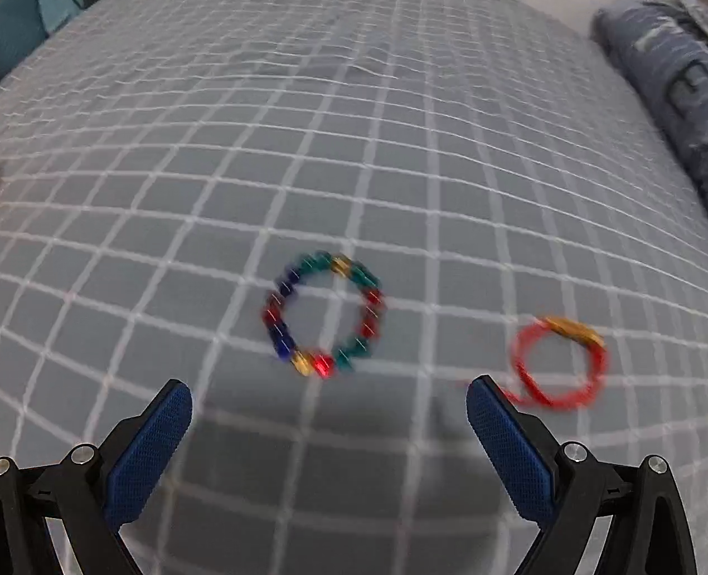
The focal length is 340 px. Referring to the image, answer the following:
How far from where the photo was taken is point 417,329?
0.561 ft

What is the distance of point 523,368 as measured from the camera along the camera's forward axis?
160mm

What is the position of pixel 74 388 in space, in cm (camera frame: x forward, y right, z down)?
(12.5, -13.9, 5.1)

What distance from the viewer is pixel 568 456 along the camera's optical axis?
6.5 cm

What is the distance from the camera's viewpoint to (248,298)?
16.9 centimetres

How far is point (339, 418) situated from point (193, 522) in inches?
3.17

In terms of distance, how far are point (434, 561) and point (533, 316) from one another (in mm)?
142

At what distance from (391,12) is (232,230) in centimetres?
57.3

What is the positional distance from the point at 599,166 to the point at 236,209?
400mm

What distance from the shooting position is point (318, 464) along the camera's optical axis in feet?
0.423

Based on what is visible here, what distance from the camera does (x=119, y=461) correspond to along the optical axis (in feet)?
0.194

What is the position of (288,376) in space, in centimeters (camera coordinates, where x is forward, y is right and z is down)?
(14.9, -2.9, 4.0)

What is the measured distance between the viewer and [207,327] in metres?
0.157

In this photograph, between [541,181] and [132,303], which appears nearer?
[132,303]

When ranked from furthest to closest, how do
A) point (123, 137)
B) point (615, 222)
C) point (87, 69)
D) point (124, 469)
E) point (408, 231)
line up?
point (87, 69), point (615, 222), point (123, 137), point (408, 231), point (124, 469)

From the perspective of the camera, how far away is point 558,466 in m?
0.064

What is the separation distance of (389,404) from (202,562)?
0.361 feet

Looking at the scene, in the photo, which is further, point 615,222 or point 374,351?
point 615,222

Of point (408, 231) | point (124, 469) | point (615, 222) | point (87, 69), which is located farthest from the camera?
point (87, 69)

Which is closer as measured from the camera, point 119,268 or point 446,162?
point 119,268

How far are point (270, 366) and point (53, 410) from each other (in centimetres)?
12.2

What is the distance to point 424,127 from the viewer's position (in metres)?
0.283

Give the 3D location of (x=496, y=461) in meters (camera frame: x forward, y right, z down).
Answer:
(0.087, 0.043, 0.051)
